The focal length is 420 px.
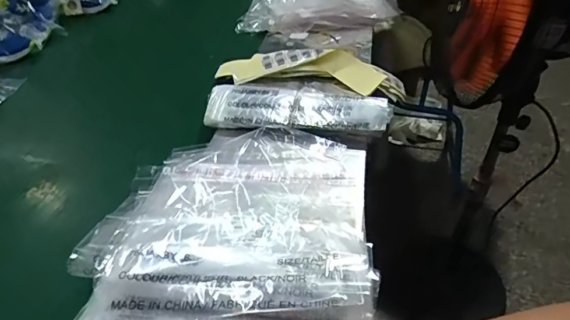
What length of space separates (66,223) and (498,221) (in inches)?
52.22

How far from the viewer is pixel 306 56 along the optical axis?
31.49 inches

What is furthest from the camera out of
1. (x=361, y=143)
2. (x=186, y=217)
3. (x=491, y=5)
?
(x=491, y=5)

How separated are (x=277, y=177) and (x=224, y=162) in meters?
0.08

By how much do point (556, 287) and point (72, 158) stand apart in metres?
1.48

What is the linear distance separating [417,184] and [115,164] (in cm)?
109.0

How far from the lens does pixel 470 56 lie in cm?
103.7

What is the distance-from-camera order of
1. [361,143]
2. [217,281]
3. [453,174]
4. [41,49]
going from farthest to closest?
[453,174] → [41,49] → [361,143] → [217,281]

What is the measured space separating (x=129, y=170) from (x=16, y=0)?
495 mm

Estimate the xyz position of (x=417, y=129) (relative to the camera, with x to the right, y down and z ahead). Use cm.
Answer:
(59.6, -13.8, 190.7)

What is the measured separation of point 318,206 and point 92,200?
75.3 centimetres

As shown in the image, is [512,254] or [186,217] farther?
[512,254]

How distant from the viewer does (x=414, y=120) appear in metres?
1.83

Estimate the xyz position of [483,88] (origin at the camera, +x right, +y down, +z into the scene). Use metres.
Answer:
(0.558, -0.203, 1.188)

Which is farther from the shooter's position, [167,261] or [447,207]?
[447,207]

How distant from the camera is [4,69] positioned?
945 mm

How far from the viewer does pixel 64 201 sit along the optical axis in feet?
3.29

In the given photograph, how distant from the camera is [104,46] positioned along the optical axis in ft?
3.89

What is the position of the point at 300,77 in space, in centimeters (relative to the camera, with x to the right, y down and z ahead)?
(3.0, -15.8, 80.9)

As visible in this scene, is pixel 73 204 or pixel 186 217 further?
pixel 73 204

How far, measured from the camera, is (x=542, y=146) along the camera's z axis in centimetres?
188.6

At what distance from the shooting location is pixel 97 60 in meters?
1.17

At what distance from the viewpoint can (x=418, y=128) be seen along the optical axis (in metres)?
1.89
